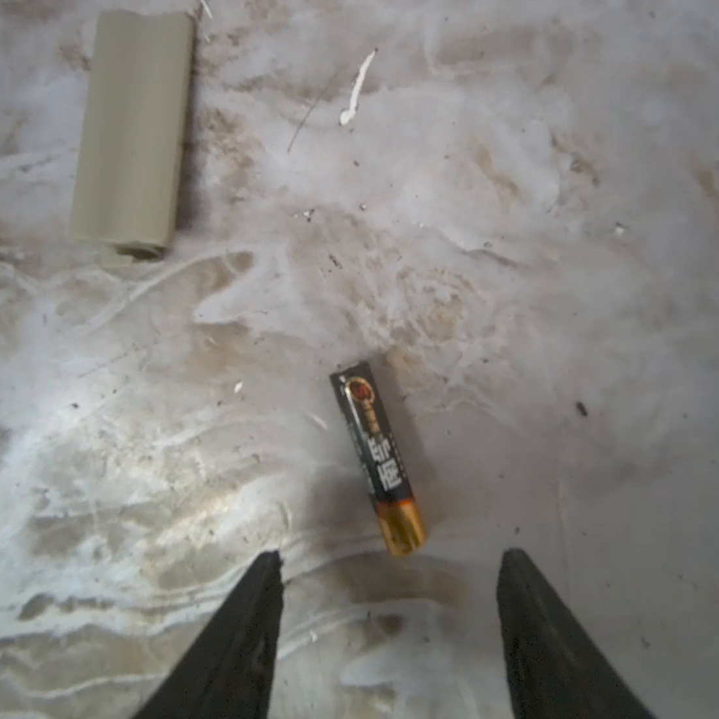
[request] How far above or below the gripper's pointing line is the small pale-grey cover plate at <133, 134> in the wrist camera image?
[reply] up by 3.1 inches
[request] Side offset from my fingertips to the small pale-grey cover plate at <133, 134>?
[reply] left by 2.4 inches
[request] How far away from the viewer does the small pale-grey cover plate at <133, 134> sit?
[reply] 4.2 inches
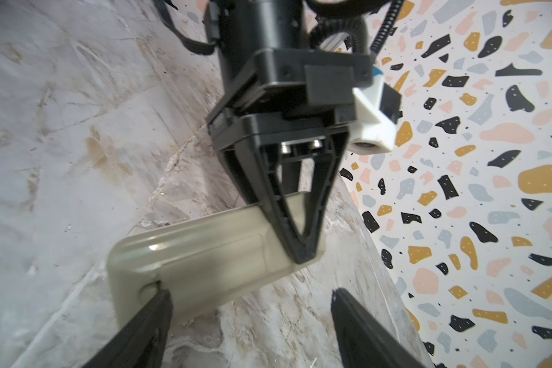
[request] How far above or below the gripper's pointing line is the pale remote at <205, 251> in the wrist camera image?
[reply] up by 0.4 inches
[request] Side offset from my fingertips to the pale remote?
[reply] left by 0.9 inches
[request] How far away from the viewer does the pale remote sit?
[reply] 4.2 inches
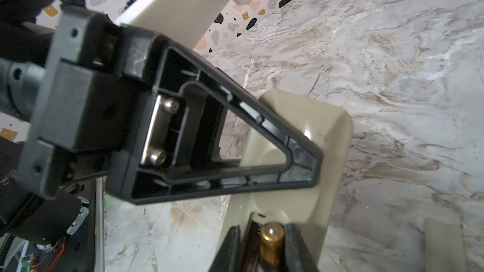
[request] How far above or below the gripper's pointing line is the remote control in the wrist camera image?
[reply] up by 1.6 inches
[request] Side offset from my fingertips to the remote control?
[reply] right by 1.2 inches
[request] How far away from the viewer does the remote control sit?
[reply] 3.8 inches
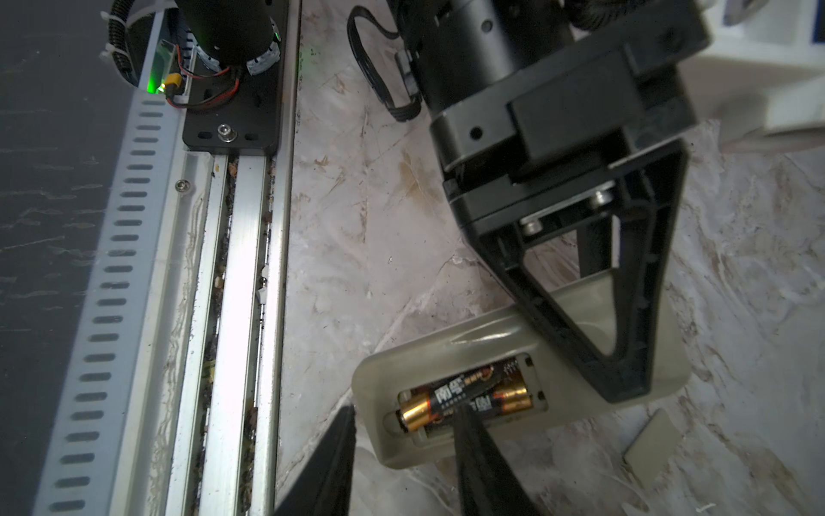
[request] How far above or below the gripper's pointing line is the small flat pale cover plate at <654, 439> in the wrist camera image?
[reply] down by 5.1 inches
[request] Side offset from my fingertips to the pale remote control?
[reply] right by 1.1 inches
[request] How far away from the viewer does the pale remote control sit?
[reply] 4.7 inches
